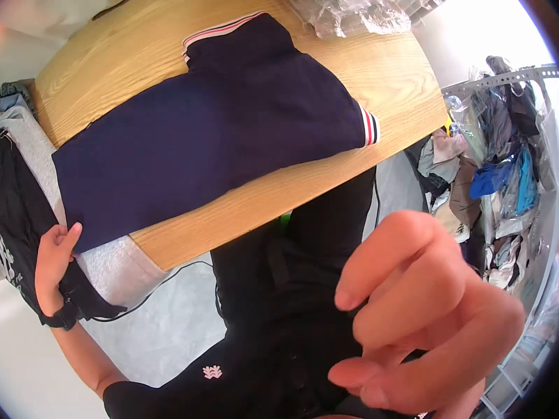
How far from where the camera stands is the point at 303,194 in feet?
1.010

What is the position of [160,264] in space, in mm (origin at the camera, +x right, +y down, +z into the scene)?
(-186, 89, 294)

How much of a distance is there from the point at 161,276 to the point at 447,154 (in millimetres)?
1308

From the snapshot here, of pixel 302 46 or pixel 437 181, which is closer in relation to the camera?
pixel 302 46

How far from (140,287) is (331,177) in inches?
14.25

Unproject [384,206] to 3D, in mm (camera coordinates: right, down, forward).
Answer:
(589, -12, 1101)

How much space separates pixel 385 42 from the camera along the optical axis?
27.3 centimetres

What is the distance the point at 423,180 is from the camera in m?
1.003

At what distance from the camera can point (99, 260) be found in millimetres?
265

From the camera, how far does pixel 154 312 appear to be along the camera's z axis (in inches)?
43.91

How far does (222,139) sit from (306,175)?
0.418 ft

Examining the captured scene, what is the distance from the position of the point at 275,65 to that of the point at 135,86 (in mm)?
222

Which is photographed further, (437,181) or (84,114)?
(437,181)

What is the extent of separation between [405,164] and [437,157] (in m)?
0.241

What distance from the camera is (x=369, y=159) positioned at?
31.3 centimetres

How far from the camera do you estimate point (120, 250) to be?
27.4 centimetres

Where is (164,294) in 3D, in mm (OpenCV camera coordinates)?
(-681, 525, 1083)

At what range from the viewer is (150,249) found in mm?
288

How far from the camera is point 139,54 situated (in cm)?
23.1

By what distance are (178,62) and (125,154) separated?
16.3 cm
